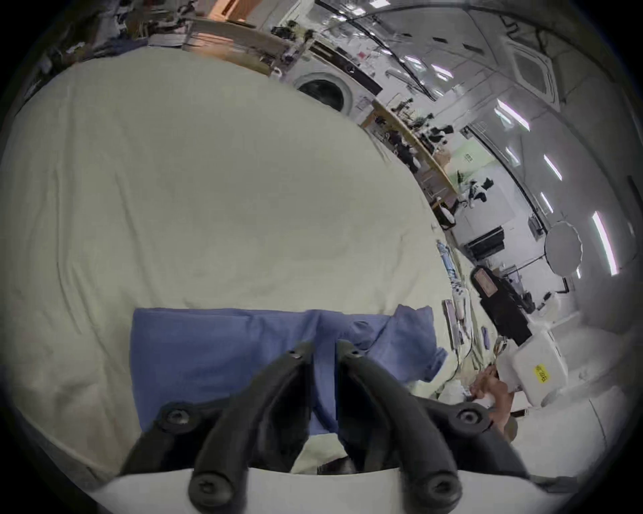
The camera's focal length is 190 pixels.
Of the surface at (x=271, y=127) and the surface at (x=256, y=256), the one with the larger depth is the surface at (x=271, y=127).
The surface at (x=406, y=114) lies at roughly 4.76 m from the camera.
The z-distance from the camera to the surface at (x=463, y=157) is 3.67 m.
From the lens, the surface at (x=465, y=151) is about 3.62 m away.
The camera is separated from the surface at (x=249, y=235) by 0.22 m.
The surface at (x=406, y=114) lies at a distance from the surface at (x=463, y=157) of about 2.56 m.
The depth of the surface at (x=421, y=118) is 3.90 m.
